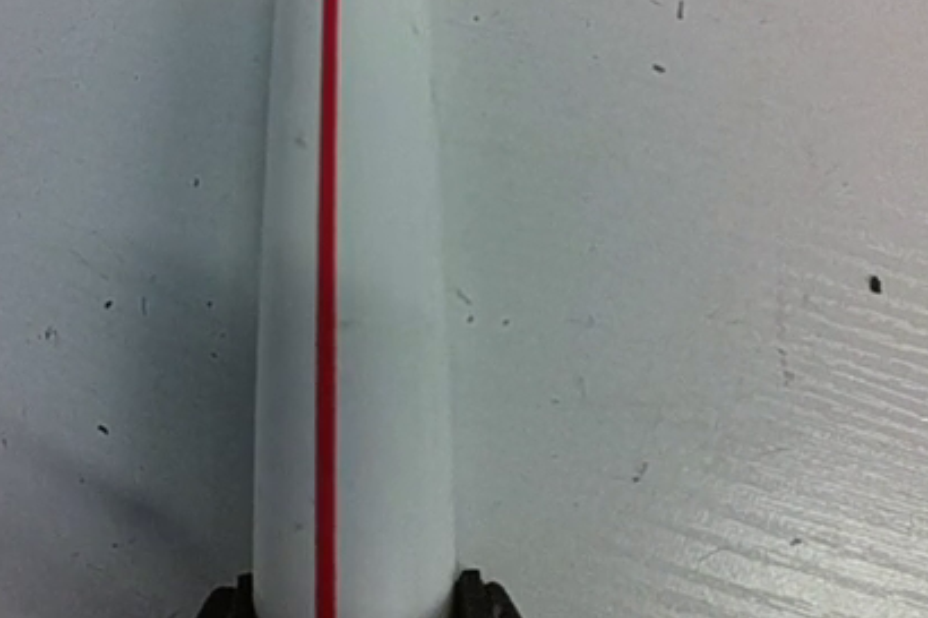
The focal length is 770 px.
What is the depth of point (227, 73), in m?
0.139
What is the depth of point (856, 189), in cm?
10.3
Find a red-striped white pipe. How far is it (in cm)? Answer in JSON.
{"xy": [354, 435], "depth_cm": 10.2}
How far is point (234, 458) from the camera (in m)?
0.111
